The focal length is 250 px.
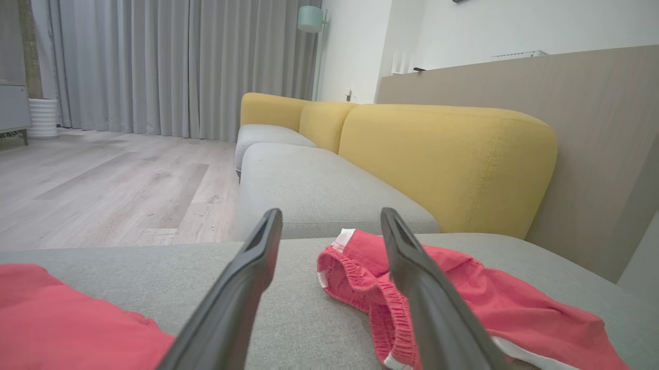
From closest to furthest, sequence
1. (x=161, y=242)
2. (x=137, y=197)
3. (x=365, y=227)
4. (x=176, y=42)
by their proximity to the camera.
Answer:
(x=365, y=227)
(x=161, y=242)
(x=137, y=197)
(x=176, y=42)

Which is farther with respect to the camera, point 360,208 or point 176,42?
point 176,42

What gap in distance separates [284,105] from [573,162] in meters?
2.43

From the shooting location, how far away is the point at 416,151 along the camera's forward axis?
37.10 inches

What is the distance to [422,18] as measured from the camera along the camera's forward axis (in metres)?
1.78

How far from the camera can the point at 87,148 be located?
2097mm

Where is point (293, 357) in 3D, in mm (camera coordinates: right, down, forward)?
(-31, 141, 217)

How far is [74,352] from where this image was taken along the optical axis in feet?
0.54

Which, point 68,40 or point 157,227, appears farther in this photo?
point 68,40

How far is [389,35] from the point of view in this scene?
1756 mm

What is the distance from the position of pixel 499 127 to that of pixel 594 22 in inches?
27.04

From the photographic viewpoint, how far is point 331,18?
2888 mm

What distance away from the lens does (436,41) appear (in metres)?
1.65

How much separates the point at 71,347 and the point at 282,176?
0.70 m

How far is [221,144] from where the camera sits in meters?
3.11

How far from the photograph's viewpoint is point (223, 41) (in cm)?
301.3

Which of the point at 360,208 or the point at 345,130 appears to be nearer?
the point at 360,208

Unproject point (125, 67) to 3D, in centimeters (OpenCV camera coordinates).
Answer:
(-233.1, -148.8, 277.8)

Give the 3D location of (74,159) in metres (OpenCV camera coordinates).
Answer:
(-1.891, -0.275, 1.788)

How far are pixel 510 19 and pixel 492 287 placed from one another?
1.45 m

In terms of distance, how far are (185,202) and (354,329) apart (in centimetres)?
139.4

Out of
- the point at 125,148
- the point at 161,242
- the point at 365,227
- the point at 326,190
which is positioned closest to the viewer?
the point at 365,227

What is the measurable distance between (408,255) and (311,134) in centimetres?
223.0
